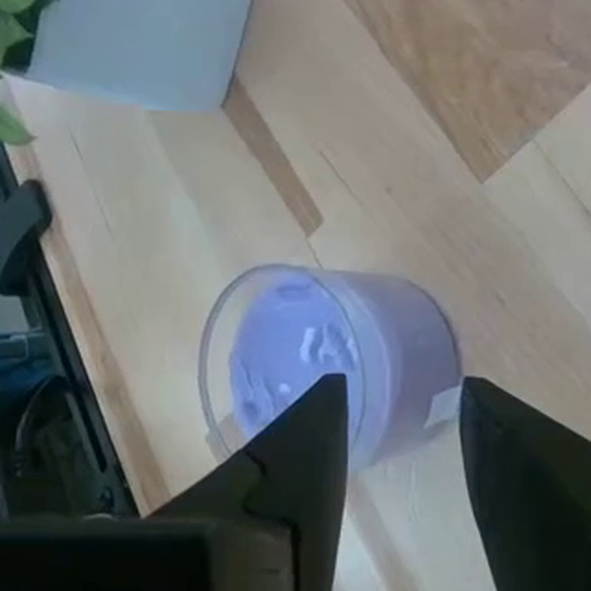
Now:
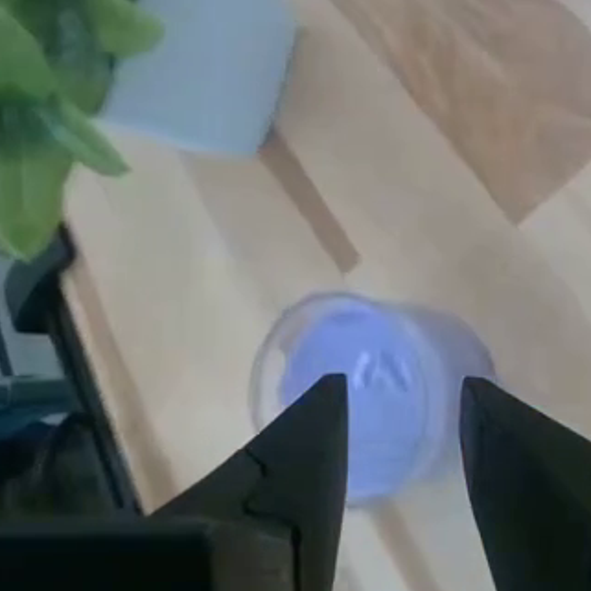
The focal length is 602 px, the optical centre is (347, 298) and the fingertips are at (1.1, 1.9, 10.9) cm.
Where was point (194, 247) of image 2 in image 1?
[162, 211]
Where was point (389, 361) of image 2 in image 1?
[336, 335]
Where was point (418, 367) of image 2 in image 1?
[366, 342]
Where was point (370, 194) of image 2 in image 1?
[334, 151]
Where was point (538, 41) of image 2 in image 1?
out of view
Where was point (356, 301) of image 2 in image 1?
[301, 272]
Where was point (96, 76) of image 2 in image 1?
out of view
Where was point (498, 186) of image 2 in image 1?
[464, 141]
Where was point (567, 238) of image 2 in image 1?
[537, 197]
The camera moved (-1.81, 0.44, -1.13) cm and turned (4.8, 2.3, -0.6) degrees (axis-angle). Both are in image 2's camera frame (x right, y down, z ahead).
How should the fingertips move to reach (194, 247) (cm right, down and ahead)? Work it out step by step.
In image 1: (162, 211)
Lens distortion: small
With the camera's turn undone = (162, 211) rotated by (-4.8, -2.3, 0.6) degrees = (138, 259)
Shift in x = 138 - 194 = -56 px
Pixels from centre = 138 - 347 = -209 px
Depth = (focal length * move right - pixels from centre * move ahead) / shift = (602 * (-1.81) - (-209) * (-1.13)) / (-56) = (-1089.62 - 236.17) / (-56) = -1325.79 / (-56) = 23.7 cm
Right of the camera = (x - centre x) * depth / focal length = (194 - 347) * 23.7 / 602 = -6.0 cm
Down from the camera = (y - centre y) * depth / focal length = (247 - 298) * 23.7 / 602 = -2.0 cm
Offset = (right, down, depth) - fingertips = (-6.0, -2.0, 23.7) - (1.1, 1.9, 10.9) = (-7.1, -3.9, 12.8) cm
Between the fingers? no
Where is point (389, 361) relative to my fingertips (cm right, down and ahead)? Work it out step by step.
In image 1: (336, 335)
Lens distortion: small
With the camera's turn undone = (336, 335) rotated by (-4.8, -2.3, 0.6) degrees = (311, 386)
Shift in x = 311 - 389 = -78 px
Pixels from centre = 311 - 347 = -36 px
Depth = (focal length * move right - pixels from centre * move ahead) / shift = (602 * (-1.81) - (-36) * (-1.13)) / (-78) = (-1089.62 - 40.68) / (-78) = -1130.3 / (-78) = 14.5 cm
Right of the camera = (x - centre x) * depth / focal length = (389 - 347) * 14.5 / 602 = 1.0 cm
Down from the camera = (y - centre y) * depth / focal length = (361 - 298) * 14.5 / 602 = 1.5 cm
Offset = (right, down, depth) - fingertips = (1.0, 1.5, 14.5) - (1.1, 1.9, 10.9) = (-0.1, -0.4, 3.6) cm
Between the fingers? no
